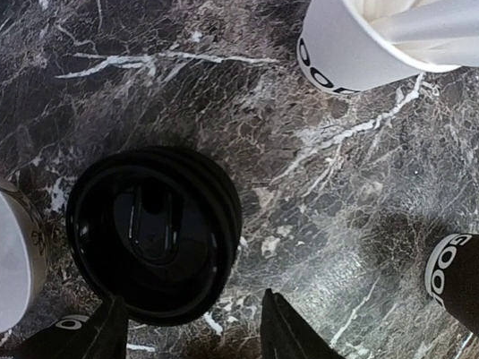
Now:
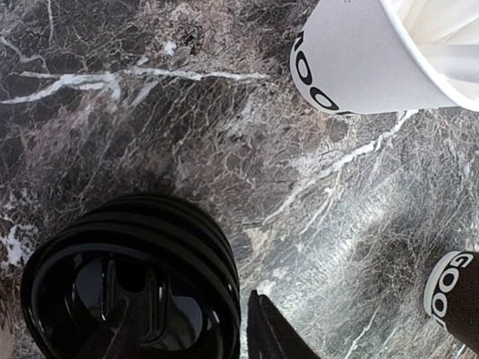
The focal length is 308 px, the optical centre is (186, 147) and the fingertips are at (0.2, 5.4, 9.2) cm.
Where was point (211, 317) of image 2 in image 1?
[210, 242]
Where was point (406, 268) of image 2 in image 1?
[405, 242]
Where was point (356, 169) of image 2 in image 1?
[356, 143]
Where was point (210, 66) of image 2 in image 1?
[229, 52]
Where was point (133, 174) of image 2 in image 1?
[163, 136]
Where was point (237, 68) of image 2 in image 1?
[252, 53]
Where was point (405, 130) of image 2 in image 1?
[404, 112]
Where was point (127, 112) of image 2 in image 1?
[160, 86]
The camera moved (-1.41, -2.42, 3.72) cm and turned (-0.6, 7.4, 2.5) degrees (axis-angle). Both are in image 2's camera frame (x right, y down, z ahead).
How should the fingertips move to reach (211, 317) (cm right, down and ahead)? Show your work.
Match in image 1: (210, 242)
Lens distortion: too large to triangulate
Estimated depth ≈ 10.0 cm
Right of the camera ≈ 0.9 cm
Down from the camera ≈ 6.2 cm
From the fingertips = (right, down, depth) - fingertips = (0.9, 6.2, 10.0) - (0.2, 5.4, 9.2) = (0.7, 0.8, 0.8) cm
Would closing now pinch that exact spot? maybe
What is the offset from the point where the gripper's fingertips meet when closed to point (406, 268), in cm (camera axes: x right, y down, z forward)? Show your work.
Match in image 1: (405, 242)
Lens distortion: too large to triangulate
Estimated depth ≈ 17.9 cm
Right of the camera ≈ 16.6 cm
Down from the camera ≈ 9.1 cm
From the fingertips = (right, down, depth) - fingertips = (16.6, 9.1, 17.9) - (0.2, 5.4, 9.2) = (16.4, 3.7, 8.7) cm
Would closing now pinch that exact spot? no
